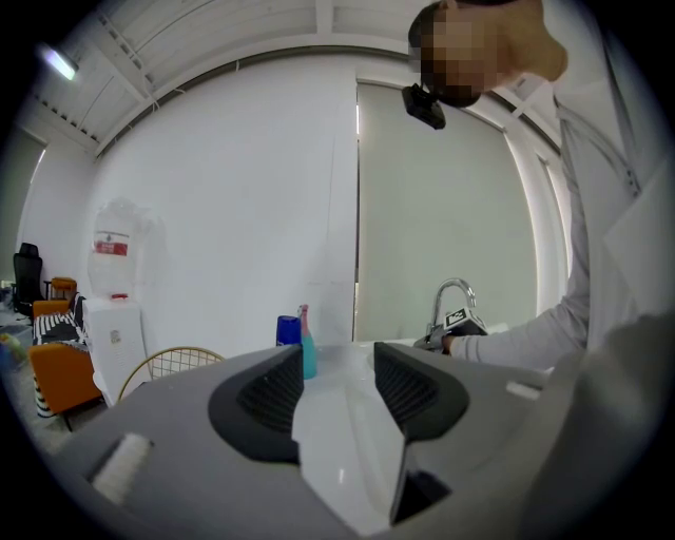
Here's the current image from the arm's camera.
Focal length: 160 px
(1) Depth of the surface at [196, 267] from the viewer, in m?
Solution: 0.495 metres
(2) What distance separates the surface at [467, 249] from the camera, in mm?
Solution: 716 millimetres
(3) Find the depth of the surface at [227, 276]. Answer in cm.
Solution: 49.9 centimetres
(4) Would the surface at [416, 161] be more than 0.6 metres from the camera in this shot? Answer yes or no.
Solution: yes
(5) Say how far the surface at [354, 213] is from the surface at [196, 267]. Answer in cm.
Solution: 63.7 centimetres
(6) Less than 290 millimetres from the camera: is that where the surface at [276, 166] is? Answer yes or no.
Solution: no
